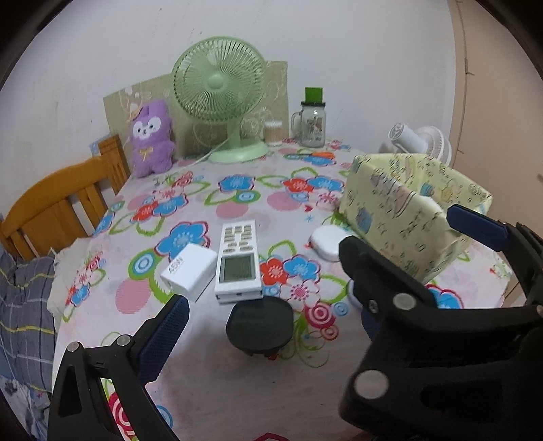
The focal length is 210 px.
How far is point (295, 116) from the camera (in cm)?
62.2
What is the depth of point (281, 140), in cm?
60.3
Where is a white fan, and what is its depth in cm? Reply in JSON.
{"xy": [428, 140], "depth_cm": 60.6}
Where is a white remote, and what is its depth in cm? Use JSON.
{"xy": [238, 282], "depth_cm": 18.6}
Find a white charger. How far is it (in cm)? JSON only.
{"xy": [191, 271], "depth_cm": 20.1}
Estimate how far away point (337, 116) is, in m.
0.663
